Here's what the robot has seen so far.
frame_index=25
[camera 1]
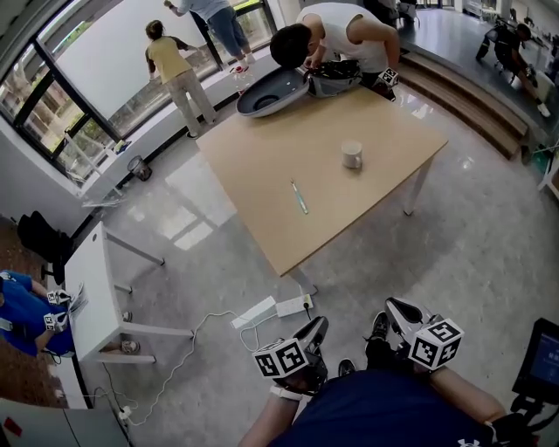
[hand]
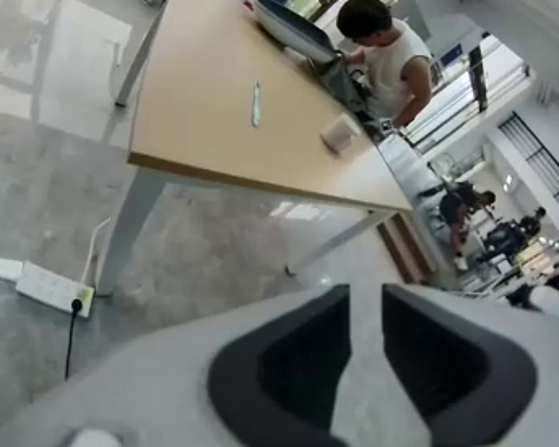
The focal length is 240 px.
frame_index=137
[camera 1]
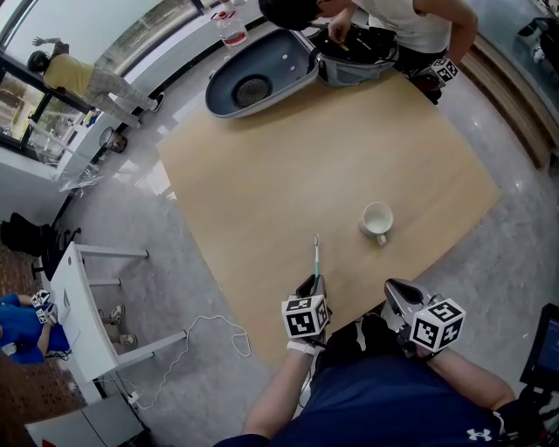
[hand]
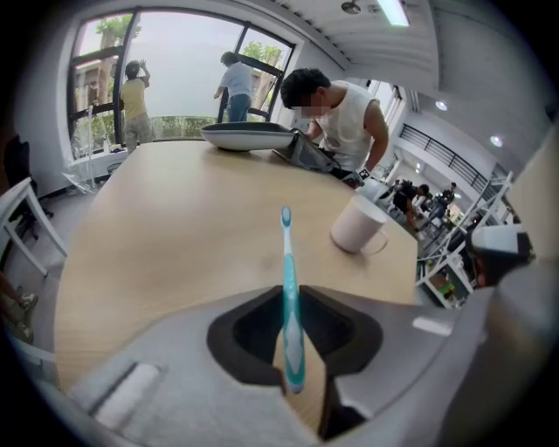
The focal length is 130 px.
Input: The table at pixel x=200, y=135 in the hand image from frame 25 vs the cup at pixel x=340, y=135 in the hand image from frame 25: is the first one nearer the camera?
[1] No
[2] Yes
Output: 2
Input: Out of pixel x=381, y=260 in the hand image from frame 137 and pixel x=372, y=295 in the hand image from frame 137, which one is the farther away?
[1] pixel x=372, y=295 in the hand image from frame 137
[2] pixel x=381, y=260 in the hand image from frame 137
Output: 2
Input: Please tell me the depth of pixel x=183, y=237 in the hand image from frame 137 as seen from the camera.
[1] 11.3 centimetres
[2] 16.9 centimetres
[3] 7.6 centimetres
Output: 2
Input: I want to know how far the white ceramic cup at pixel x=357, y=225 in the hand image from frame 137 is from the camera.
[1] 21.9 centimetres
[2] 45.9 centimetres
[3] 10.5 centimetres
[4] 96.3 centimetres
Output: 1
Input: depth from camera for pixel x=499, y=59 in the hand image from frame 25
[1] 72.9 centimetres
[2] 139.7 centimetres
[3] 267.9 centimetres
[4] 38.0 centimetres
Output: 3
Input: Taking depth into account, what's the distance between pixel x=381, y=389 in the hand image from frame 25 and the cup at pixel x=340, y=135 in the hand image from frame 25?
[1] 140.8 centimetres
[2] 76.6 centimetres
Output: 1
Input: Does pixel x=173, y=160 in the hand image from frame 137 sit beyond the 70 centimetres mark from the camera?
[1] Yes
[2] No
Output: 2
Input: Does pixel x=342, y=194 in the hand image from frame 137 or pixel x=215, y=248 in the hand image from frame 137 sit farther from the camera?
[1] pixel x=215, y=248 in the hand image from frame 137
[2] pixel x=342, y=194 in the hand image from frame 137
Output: 2
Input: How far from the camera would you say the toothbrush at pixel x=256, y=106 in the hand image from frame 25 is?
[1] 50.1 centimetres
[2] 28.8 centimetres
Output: 1
